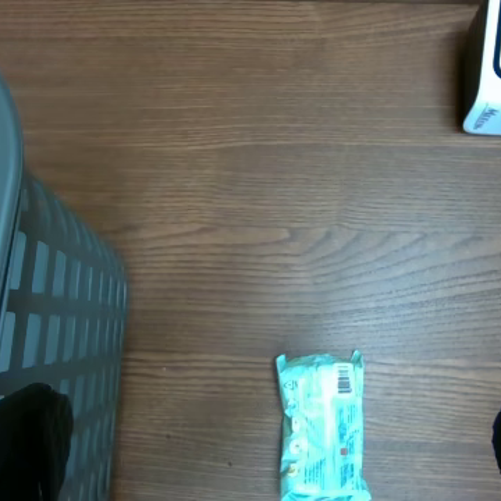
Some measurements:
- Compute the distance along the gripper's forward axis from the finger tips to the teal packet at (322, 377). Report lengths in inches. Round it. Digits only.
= 9
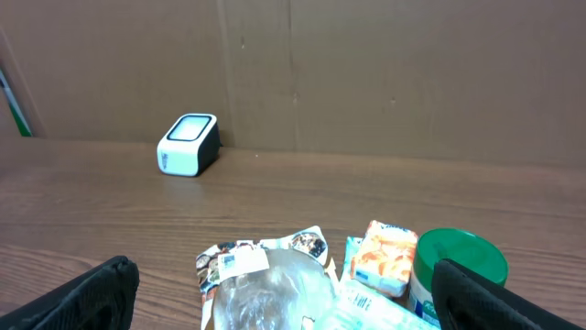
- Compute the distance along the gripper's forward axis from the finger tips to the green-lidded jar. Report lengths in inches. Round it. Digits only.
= 5
